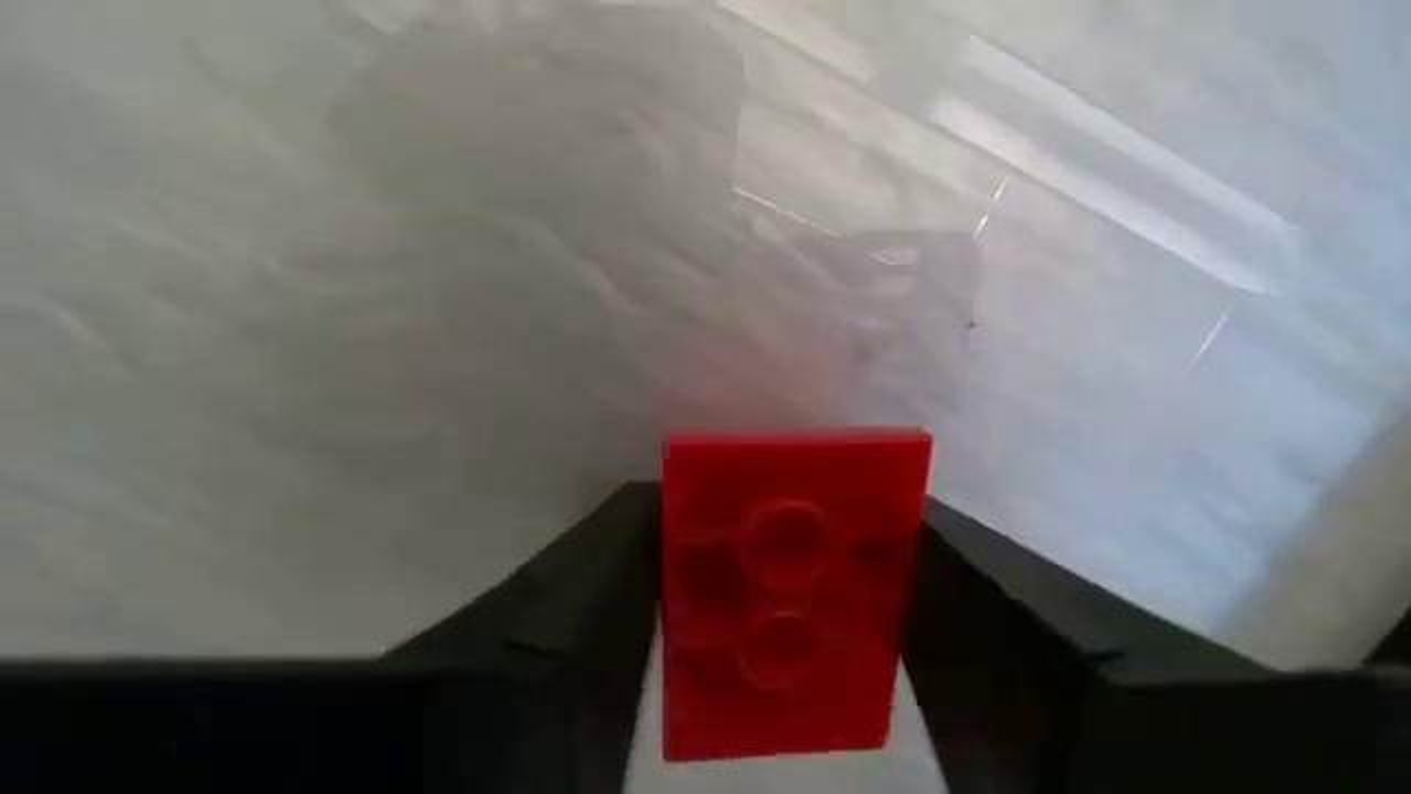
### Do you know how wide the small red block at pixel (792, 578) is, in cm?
About 3.1 cm, judging by the image.

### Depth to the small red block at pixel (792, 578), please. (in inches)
I'd estimate 3.5 in.

